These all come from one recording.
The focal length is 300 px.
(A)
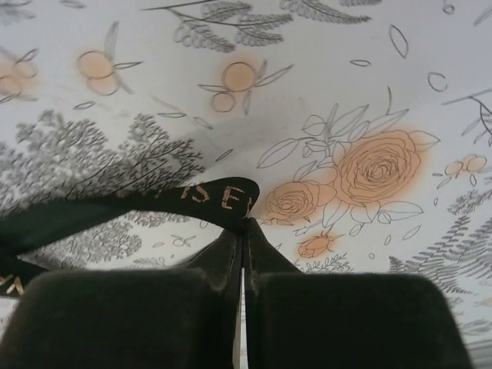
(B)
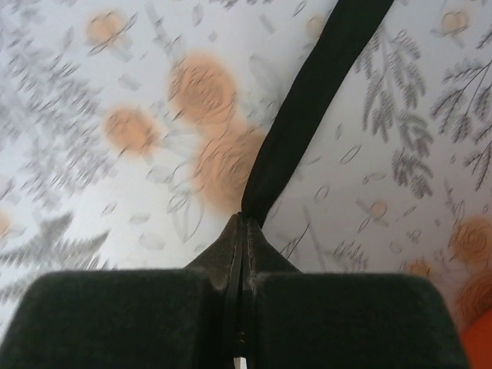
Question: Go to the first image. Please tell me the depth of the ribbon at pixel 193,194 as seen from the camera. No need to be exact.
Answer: 0.14 m

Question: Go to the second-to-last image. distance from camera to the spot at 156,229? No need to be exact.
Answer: 0.15 m

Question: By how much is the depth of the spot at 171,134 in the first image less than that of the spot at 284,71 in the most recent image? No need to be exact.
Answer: 0.03 m

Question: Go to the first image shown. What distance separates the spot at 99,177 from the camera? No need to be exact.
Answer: 0.13 m

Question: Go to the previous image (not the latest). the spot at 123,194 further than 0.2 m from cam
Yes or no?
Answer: no

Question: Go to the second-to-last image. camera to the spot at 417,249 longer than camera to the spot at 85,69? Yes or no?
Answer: yes

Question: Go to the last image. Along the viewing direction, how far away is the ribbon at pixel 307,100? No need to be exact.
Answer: 0.15 m

